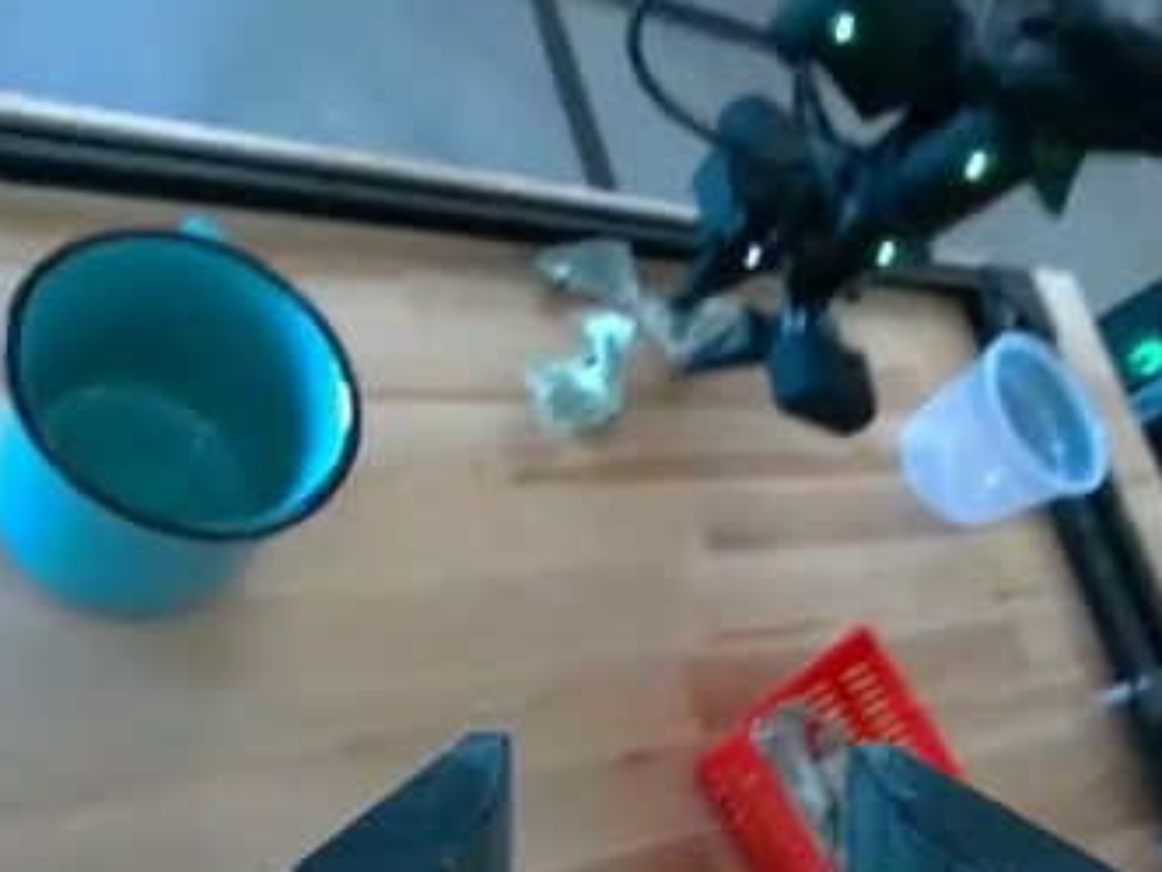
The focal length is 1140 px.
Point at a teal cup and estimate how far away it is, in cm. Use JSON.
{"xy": [180, 421], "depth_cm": 44.3}
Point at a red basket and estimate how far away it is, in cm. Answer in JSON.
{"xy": [848, 684], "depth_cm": 57.6}
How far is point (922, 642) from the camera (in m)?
0.67
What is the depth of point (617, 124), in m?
2.18
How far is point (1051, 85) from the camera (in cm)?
45.6
